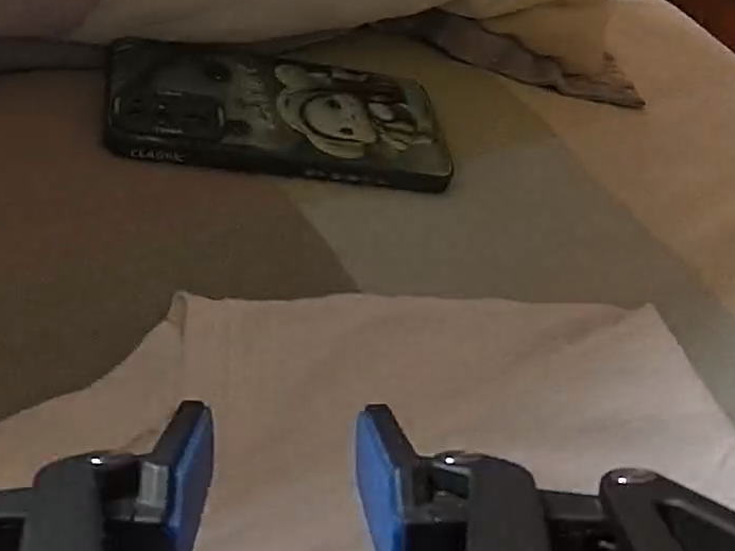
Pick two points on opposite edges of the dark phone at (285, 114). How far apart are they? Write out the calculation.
Real size ≈ 15.8 cm
Edge pixels: (107, 95), (439, 132)
Apparent size = √((439 - 107)² + (132 - 95)²) = 334 px
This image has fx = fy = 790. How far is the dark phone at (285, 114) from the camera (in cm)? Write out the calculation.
Distance = focal length × real size / apparent size = 790 × 15.8 / 334 = 37.4 cm
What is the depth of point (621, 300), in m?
0.330
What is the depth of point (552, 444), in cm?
25.6
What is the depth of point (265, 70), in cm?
37.5
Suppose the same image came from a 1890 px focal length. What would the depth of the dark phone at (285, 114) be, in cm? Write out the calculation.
Distance = focal length × real size / apparent size = 1890 × 15.8 / 334 = 89.4 cm
